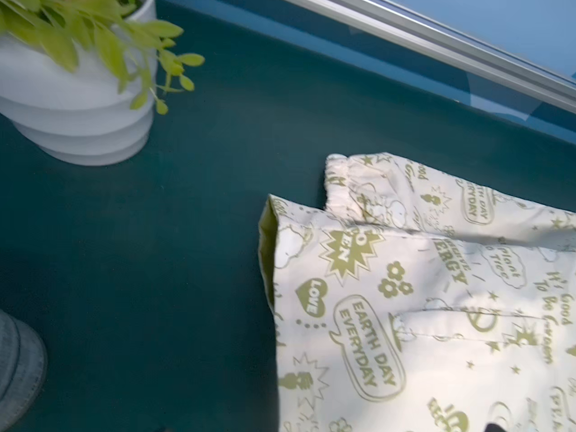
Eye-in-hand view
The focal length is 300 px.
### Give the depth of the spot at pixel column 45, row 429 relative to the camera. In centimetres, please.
About 18.4 cm.

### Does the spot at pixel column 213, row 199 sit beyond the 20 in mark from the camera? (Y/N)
N.

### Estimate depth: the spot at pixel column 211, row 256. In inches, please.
About 10.3 in.

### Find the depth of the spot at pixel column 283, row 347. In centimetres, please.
About 20.0 cm.

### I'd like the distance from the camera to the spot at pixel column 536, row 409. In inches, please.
About 7.6 in.

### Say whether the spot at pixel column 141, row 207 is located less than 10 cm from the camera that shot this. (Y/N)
N.

